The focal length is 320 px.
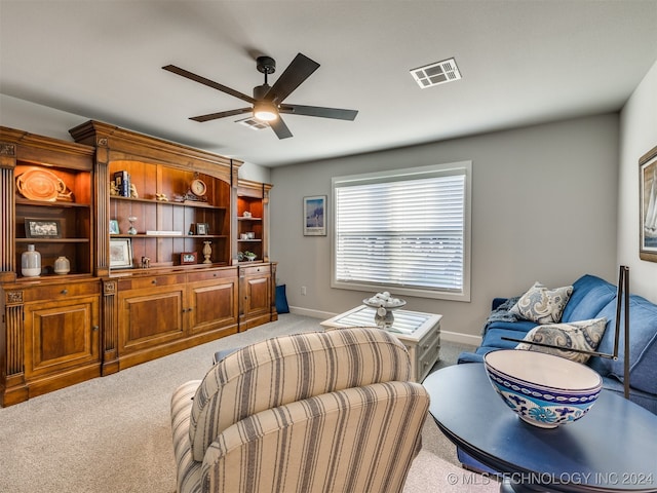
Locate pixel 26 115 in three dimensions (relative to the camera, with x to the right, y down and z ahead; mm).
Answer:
(-2668, -1155, 2822)

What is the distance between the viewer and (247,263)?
4500 millimetres

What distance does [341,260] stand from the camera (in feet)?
15.9

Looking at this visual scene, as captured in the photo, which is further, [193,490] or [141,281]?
[141,281]

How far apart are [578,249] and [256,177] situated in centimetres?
440

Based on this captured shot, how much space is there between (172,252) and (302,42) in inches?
124

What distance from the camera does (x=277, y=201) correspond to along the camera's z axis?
5.46 meters

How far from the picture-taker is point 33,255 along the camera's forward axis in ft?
8.94

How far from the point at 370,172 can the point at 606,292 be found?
2.99m

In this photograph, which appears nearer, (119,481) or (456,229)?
(119,481)

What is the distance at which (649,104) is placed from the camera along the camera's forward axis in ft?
7.47

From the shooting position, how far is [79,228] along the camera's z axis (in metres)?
3.13

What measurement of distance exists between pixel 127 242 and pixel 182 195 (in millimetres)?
926

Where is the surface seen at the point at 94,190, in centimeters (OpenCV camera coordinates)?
(-217, -52, 297)

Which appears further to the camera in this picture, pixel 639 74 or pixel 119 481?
pixel 639 74

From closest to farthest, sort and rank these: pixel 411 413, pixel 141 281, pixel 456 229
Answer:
pixel 411 413 < pixel 141 281 < pixel 456 229

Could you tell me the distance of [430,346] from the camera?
9.65 ft

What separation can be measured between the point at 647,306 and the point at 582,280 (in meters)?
1.23

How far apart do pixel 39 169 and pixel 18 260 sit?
0.82m

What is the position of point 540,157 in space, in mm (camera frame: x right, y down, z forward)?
(2250, -943, 3395)

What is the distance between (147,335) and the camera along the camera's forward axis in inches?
129

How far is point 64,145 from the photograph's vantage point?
2.75 meters

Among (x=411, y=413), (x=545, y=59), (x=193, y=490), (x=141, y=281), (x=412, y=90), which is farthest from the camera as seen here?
(x=141, y=281)
